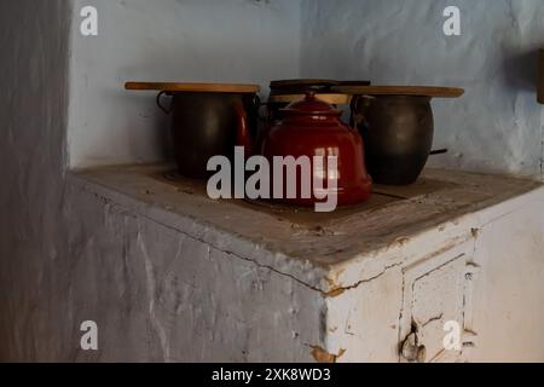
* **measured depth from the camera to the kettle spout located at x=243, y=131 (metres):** 1.30
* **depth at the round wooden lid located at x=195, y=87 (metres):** 1.32
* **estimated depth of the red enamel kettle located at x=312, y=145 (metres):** 1.13
